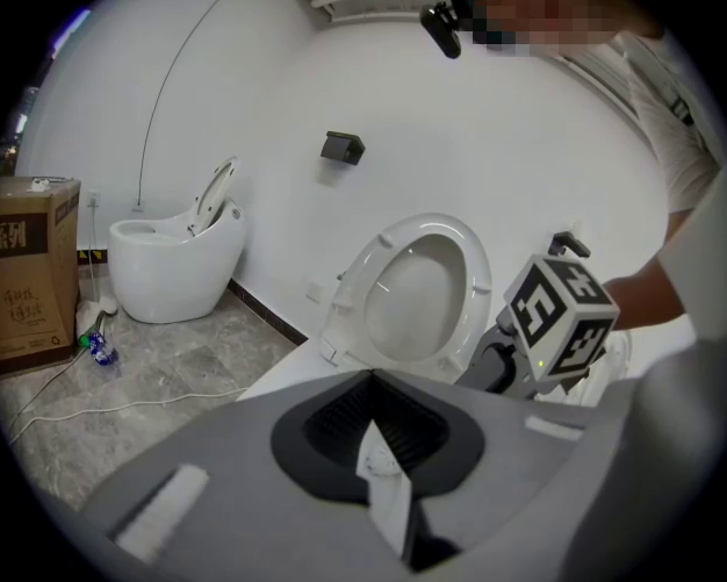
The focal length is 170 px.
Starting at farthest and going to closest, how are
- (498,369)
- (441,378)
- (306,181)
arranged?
(306,181), (441,378), (498,369)

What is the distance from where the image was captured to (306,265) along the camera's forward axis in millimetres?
874

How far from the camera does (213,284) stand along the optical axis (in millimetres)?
705

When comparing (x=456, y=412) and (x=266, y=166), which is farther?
(x=266, y=166)

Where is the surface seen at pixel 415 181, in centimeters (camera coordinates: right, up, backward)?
(22.4, 47.4, -66.6)

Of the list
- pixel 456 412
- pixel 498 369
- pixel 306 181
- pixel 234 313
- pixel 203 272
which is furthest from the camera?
pixel 234 313

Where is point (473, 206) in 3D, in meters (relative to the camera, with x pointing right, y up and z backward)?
(0.458, 0.353, -0.613)

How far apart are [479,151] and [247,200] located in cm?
133.0

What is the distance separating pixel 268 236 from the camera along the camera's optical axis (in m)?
0.929

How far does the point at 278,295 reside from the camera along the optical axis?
958 millimetres

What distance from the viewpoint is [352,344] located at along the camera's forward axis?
414mm

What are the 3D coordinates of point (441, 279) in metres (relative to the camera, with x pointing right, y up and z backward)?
(0.200, 0.029, -0.423)

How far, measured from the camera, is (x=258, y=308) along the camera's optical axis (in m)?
1.012

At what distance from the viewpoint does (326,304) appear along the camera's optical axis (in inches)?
34.17

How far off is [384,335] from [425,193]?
612 millimetres

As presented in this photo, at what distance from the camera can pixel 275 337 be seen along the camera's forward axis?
93.4 cm

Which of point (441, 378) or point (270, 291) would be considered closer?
point (441, 378)

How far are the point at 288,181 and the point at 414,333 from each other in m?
1.002

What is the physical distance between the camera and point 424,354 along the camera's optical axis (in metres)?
0.404

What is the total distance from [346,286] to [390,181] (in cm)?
57.7

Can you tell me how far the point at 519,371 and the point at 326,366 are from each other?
14.62 inches

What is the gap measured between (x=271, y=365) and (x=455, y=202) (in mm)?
1109

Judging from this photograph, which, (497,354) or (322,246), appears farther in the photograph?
(322,246)
